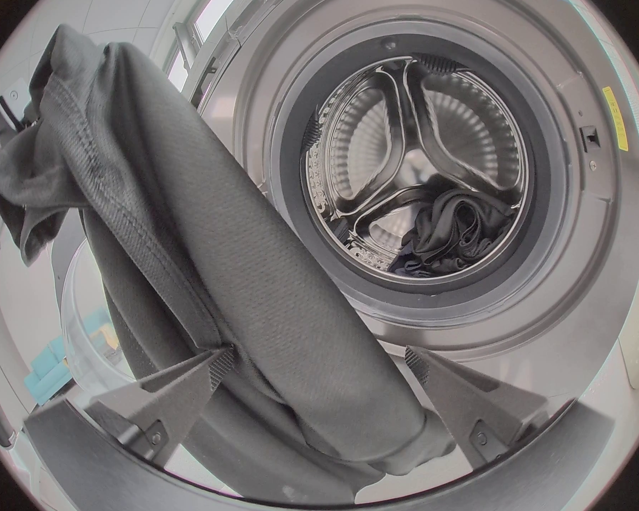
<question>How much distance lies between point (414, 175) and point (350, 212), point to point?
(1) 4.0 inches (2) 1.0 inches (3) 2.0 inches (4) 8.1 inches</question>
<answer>4</answer>
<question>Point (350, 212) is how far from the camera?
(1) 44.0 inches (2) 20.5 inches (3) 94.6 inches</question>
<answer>2</answer>
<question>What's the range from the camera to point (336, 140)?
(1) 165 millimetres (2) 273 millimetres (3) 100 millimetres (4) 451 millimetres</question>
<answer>4</answer>
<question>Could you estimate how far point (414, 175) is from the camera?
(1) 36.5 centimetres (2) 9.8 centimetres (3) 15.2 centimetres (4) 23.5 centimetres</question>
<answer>1</answer>
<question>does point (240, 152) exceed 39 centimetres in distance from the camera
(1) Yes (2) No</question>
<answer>2</answer>
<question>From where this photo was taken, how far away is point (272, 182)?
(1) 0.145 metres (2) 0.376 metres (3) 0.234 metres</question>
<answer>3</answer>
